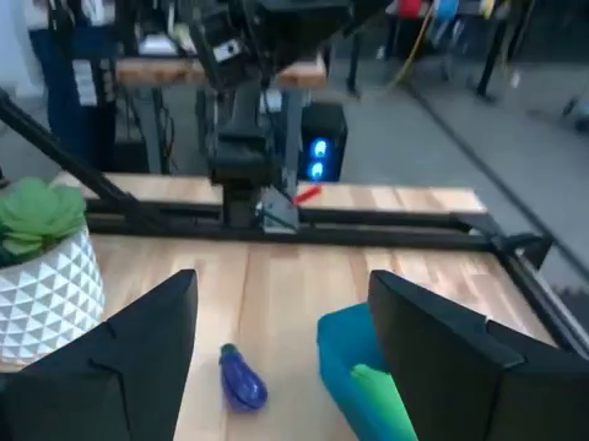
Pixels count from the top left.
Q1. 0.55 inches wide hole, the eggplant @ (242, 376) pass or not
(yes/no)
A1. no

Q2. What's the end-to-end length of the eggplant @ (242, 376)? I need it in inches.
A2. 2.3

